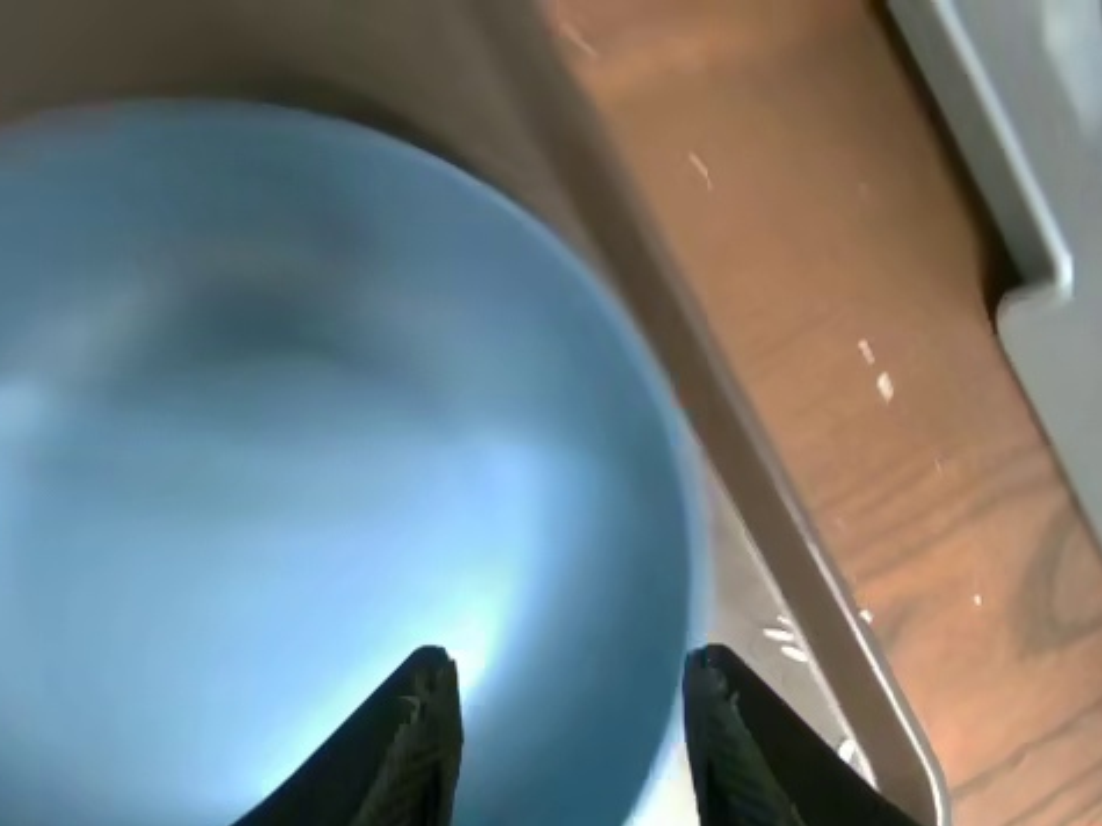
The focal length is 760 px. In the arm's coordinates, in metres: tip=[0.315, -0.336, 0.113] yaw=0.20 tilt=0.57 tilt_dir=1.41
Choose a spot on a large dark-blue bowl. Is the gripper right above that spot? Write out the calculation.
Large dark-blue bowl: at (214, 465)
Spot straight below the gripper: (465, 570)
Error right in the image ≈ -0.067 m
Error up in the image ≈ 0.028 m
Image right, in the arm's axes = (cos(yaw), sin(yaw)) = (cos(0.20), sin(0.20)) = (0.980, 0.199)
Image up, in the arm's axes = (-sin(yaw), cos(yaw)) = (-0.199, 0.980)
Move = error right × image right + error up × image up = -0.067 × (0.980, 0.199) + 0.028 × (-0.199, 0.980) = (-0.071, 0.014) m
Target = tip + move = (0.315, -0.336) + (-0.071, 0.014) = (0.244, -0.322) m
Length of the move = √((-0.071)² + 0.014²) = 0.072 m
Lined up (within 0.02 m)? 0.072 ≥ 0.02, so no
